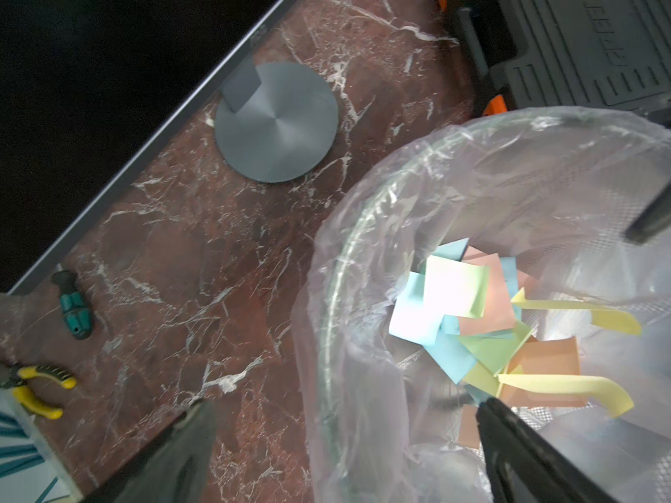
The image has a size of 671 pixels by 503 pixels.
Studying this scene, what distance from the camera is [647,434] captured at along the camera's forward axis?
17.3cm

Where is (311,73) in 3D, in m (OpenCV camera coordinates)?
(-0.037, -0.270, 0.457)

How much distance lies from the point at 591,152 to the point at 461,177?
0.229 feet

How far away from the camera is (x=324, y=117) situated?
17.47 inches

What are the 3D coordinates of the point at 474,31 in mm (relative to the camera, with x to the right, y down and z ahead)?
(206, -304, 405)

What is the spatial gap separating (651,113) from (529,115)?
36.3 centimetres

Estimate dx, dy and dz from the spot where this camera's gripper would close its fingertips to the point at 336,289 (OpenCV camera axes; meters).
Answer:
(-0.003, -0.033, 0.040)

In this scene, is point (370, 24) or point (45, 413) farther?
point (370, 24)

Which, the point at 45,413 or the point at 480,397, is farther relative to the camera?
the point at 45,413

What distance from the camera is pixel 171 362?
1.342 ft

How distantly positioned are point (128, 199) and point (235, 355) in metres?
0.292

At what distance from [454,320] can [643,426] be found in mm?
141

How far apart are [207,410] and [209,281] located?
0.361m

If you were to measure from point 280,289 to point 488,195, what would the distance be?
298 mm

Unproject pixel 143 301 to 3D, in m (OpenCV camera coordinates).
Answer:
(-0.283, 0.069, 0.429)

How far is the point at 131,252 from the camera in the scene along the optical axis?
445 millimetres

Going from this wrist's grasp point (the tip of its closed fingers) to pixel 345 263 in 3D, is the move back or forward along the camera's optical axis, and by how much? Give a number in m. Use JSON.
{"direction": "forward", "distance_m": 0.042}

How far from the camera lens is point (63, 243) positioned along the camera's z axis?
0.255m

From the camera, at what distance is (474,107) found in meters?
0.434

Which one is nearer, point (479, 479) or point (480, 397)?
point (479, 479)

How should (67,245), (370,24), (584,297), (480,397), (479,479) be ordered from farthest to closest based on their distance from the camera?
1. (370,24)
2. (480,397)
3. (67,245)
4. (584,297)
5. (479,479)

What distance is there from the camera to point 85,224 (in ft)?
0.850

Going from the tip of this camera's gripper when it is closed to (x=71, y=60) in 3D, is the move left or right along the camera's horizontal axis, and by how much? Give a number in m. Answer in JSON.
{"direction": "left", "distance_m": 0.171}

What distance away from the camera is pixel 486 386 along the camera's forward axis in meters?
0.266

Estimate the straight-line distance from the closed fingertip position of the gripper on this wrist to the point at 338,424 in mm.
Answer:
39

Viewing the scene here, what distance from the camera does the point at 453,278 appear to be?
0.283m

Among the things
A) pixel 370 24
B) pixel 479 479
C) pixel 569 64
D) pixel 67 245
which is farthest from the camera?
pixel 370 24
